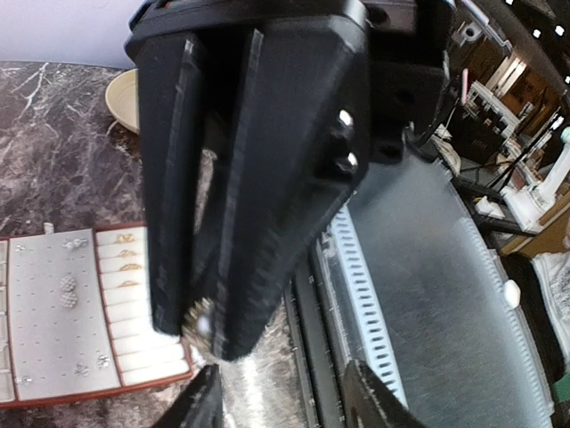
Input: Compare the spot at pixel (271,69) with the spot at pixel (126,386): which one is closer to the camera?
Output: the spot at pixel (271,69)
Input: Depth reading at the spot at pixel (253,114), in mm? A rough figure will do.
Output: ~58 millimeters
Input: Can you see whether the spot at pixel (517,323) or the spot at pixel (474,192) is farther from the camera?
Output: the spot at pixel (474,192)
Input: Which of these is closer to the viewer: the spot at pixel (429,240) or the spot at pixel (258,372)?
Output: the spot at pixel (258,372)
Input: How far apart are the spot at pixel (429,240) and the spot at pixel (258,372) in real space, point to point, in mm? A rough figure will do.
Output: ~374 millimeters
